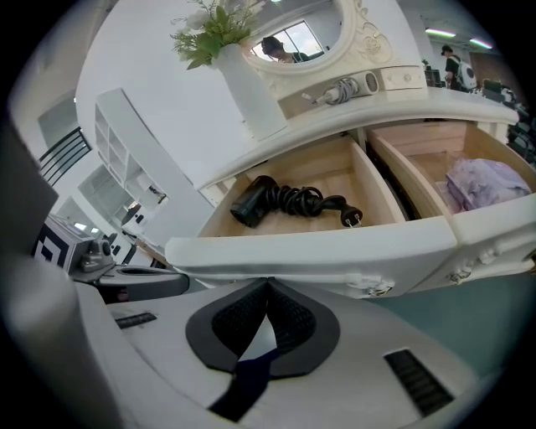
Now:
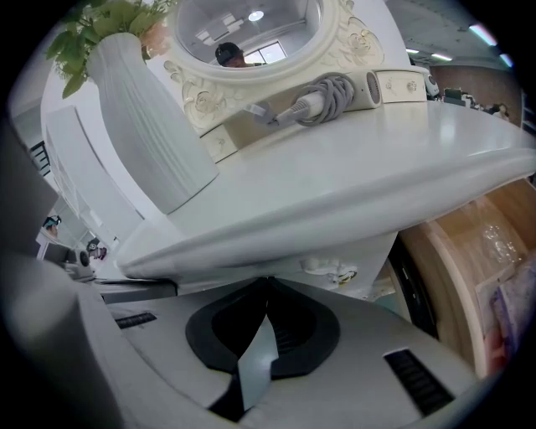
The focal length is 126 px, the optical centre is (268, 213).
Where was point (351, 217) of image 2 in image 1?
[335, 119]
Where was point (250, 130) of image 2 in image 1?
[296, 107]
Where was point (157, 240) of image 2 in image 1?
[269, 139]
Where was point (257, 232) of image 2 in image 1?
[316, 123]
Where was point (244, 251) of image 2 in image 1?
[312, 128]
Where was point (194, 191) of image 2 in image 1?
[280, 128]
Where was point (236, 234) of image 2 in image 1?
[311, 125]
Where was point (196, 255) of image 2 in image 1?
[297, 132]
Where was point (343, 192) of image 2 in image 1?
[334, 115]
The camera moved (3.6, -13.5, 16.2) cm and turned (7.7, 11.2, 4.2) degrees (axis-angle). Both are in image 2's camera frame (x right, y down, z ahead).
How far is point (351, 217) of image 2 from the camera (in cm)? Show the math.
Same point in image 1: (335, 119)
Lens distortion: too large to triangulate
Depth by eye ≈ 3.6 cm
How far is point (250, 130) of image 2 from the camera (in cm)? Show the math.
Same point in image 1: (296, 107)
Lens distortion: too large to triangulate
Depth by eye ≈ 26.2 cm
